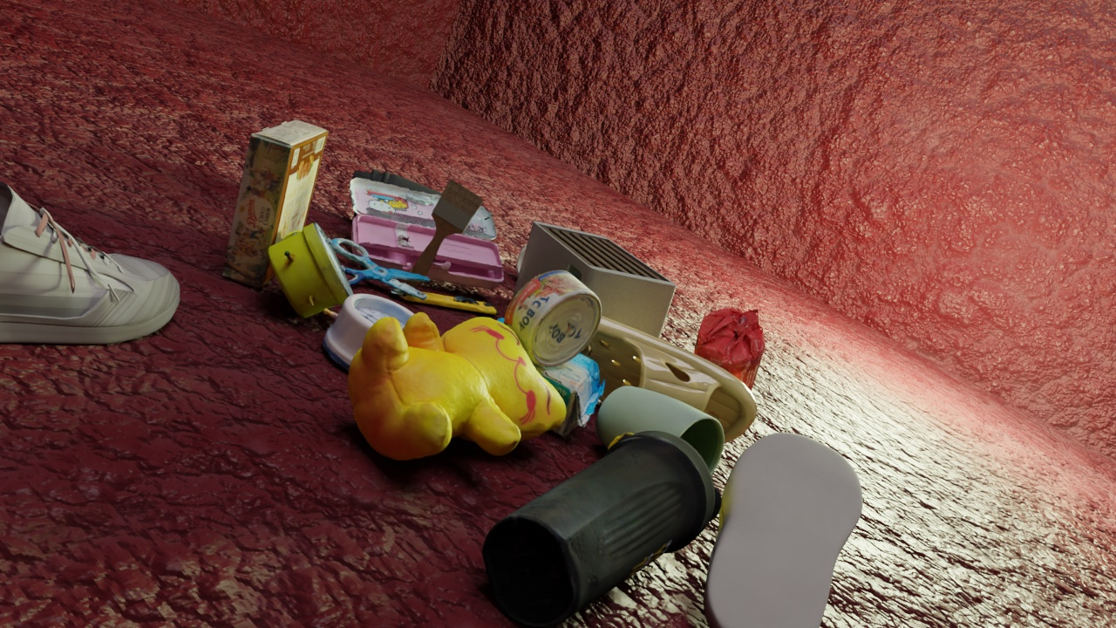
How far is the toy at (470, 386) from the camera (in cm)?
64.9
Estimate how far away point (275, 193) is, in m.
0.795
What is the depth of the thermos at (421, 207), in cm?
113.6
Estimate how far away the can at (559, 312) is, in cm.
74.5
